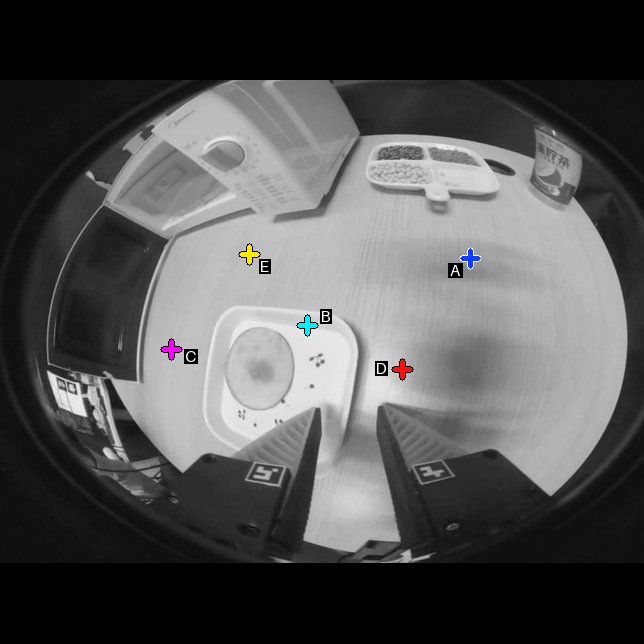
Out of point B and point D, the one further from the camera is point B.
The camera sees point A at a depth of 15 cm.
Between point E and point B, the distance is 14 cm.
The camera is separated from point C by 27 cm.
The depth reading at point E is 25 cm.
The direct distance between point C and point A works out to 40 cm.
